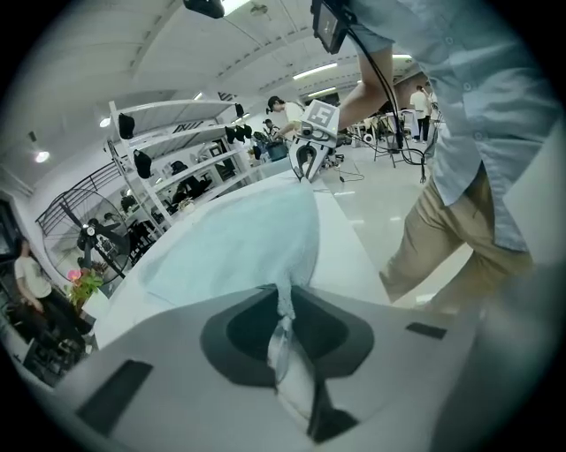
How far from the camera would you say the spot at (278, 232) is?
It's about 17.9 cm away.

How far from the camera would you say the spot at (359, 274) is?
It's about 10.2 cm away.

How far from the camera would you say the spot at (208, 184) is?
It's about 280.3 cm away.

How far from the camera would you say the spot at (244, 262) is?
It's about 15.1 cm away.

